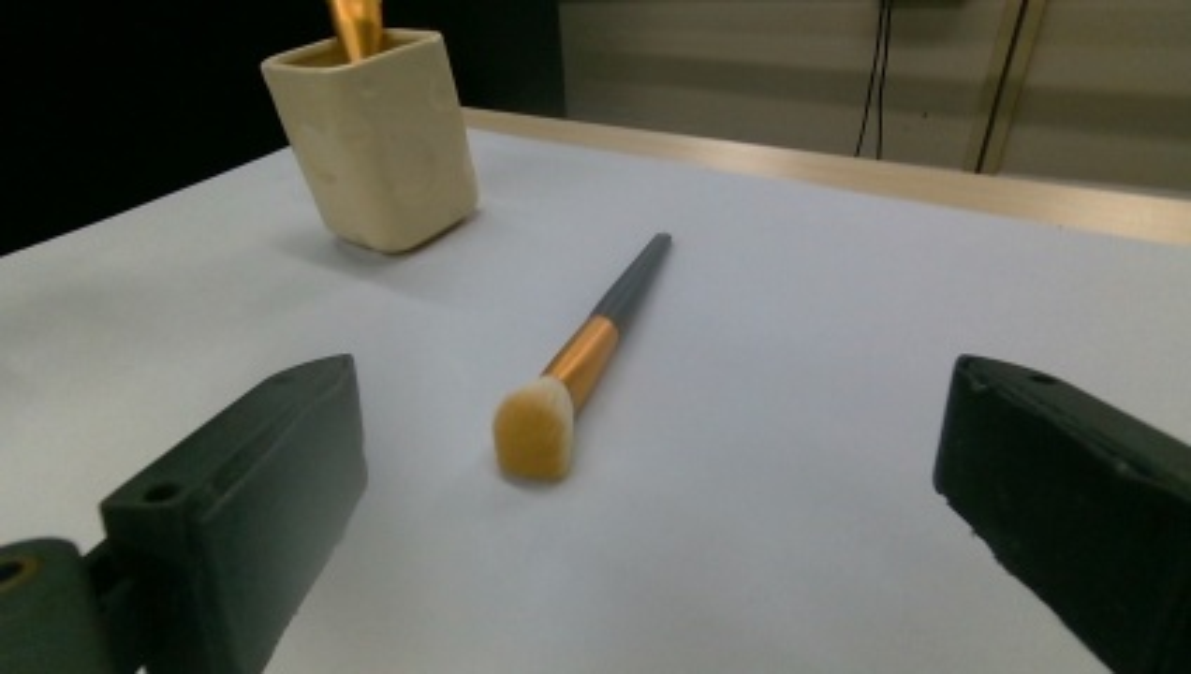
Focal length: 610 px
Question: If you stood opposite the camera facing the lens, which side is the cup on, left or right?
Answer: right

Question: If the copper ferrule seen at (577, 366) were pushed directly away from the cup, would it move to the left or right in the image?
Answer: right

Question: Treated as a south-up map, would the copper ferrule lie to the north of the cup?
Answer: yes

